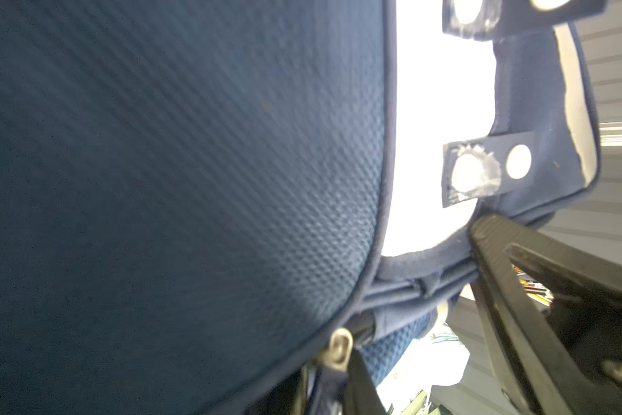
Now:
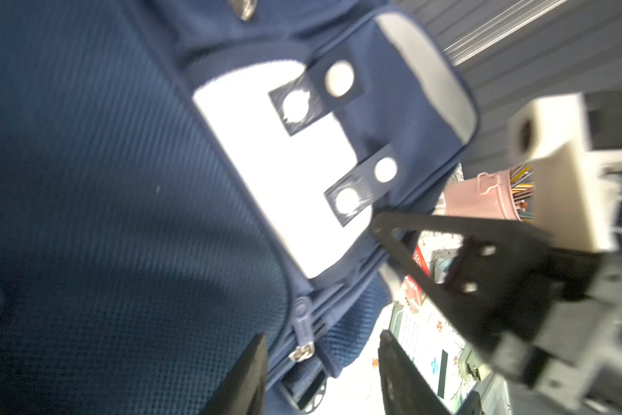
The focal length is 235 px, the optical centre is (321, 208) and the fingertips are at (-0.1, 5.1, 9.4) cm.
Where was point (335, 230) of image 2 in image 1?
[435, 207]
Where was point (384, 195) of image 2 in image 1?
[500, 195]
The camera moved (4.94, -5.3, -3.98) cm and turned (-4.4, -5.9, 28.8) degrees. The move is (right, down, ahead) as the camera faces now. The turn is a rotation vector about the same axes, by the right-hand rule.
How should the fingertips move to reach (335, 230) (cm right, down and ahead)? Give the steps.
Match in image 1: (435, 207)
Lens distortion: small
With the camera's turn undone = (435, 207) rotated by (4.4, 5.9, -28.8) degrees = (447, 124)
Shift in x = 447 - 335 = 112 px
Pixels from centre = 447 - 321 = 126 px
Depth = (focal length · move right - pixels from centre · move ahead) / shift = (235 · 4.94 - 126 · (-3.98)) / 112 = (1160.9 - (-501.48)) / 112 = 1662.38 / 112 = 14.8 cm
Right of the camera = (x - centre x) · depth / focal length = (335 - 321) · 14.8 / 235 = 0.9 cm
Down from the camera = (y - centre y) · depth / focal length = (230 - 208) · 14.8 / 235 = 1.4 cm
Offset = (right, down, depth) - fingertips = (0.9, 1.4, 14.8) - (-0.1, 5.1, 9.4) = (1.0, -3.7, 5.4) cm
Would the fingertips close on that exact spot? no
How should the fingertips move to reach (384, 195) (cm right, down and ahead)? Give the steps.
Match in image 1: (500, 195)
Lens distortion: small
With the camera's turn undone = (500, 195) rotated by (4.4, 5.9, -28.8) degrees = (508, 75)
Shift in x = 508 - 384 = 124 px
Pixels from centre = 508 - 321 = 187 px
Depth = (focal length · move right - pixels from centre · move ahead) / shift = (235 · 4.94 - 187 · (-3.98)) / 124 = (1160.9 - (-744.26)) / 124 = 1905.16 / 124 = 15.4 cm
Right of the camera = (x - centre x) · depth / focal length = (384 - 321) · 15.4 / 235 = 4.1 cm
Down from the camera = (y - centre y) · depth / focal length = (195 - 208) · 15.4 / 235 = -0.9 cm
Offset = (right, down, depth) - fingertips = (4.1, -0.9, 15.4) - (-0.1, 5.1, 9.4) = (4.2, -6.0, 6.0) cm
Would the fingertips close on that exact spot? no
